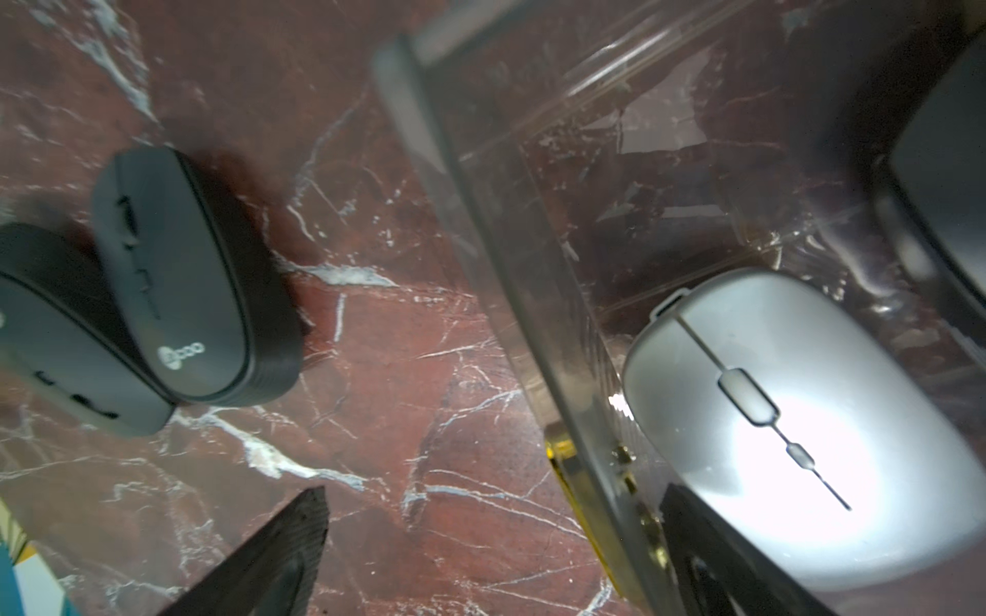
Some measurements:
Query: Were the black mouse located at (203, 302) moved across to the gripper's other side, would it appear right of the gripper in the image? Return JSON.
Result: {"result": "yes"}
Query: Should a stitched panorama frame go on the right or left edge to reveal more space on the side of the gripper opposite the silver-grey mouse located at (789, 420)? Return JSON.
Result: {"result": "left"}
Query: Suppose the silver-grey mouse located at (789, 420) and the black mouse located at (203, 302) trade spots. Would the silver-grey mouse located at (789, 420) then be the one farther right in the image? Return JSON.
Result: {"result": "no"}
